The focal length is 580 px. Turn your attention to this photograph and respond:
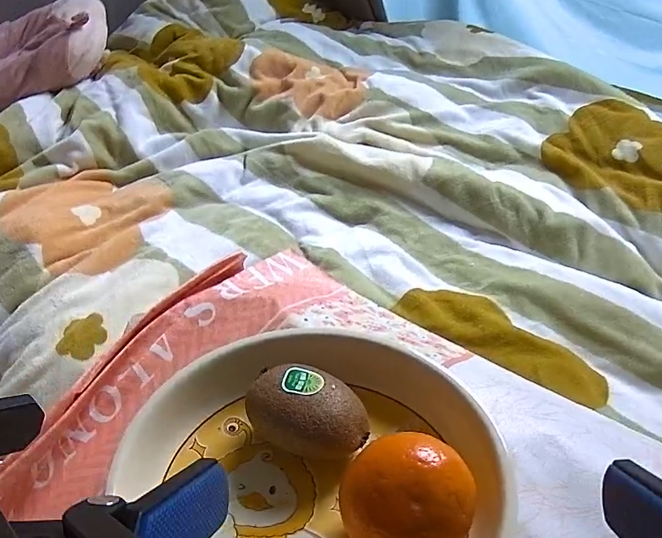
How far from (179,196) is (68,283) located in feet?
0.75

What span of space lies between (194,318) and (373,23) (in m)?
1.25

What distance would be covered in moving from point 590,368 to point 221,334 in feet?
1.27

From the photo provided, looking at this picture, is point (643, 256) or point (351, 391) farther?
point (643, 256)

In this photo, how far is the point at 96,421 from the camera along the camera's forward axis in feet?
1.09

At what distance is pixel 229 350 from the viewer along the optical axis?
0.33 meters

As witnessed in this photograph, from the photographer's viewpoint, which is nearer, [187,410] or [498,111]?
[187,410]

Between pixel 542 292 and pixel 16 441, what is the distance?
603 millimetres

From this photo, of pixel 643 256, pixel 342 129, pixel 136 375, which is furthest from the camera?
pixel 342 129

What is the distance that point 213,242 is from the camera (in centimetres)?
78.5

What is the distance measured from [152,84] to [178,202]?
270 mm

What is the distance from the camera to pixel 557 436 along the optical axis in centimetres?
31.0

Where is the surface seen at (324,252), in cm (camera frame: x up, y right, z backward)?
(2.1, -0.8, -73.7)

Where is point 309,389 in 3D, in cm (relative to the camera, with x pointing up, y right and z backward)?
(-6.0, -1.1, -29.1)

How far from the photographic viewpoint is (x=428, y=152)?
871 millimetres

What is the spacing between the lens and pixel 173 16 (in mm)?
1193

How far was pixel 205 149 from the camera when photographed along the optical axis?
0.96 m

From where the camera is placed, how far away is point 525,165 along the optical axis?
852 millimetres

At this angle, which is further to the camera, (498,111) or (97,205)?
(498,111)

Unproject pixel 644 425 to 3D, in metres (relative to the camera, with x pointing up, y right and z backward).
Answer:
(-0.150, 0.304, -0.499)

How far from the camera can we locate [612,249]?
2.274 feet

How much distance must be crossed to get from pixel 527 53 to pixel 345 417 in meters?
1.00

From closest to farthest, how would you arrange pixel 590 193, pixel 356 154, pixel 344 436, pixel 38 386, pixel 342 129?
pixel 344 436, pixel 38 386, pixel 590 193, pixel 356 154, pixel 342 129
